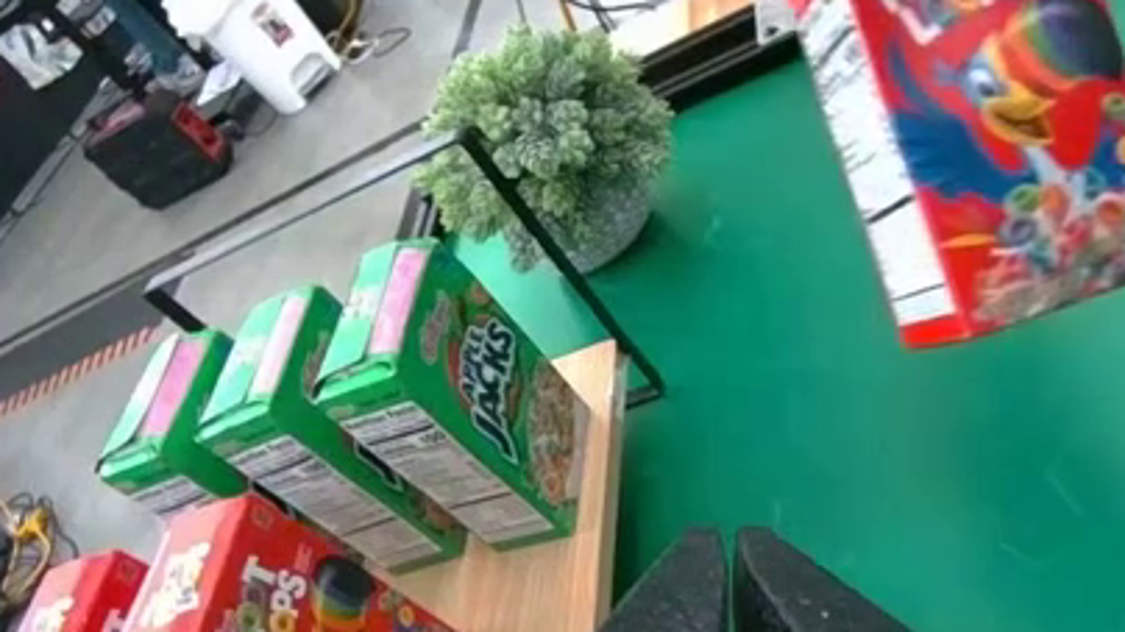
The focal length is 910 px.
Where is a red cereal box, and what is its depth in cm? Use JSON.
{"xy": [967, 65], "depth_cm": 24.8}
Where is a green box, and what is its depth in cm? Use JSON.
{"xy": [268, 435], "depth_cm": 34.8}
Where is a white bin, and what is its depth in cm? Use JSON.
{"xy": [232, 9], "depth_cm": 341.6}
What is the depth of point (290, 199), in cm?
320.5
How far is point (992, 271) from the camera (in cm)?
25.0
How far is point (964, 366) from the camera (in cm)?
39.7
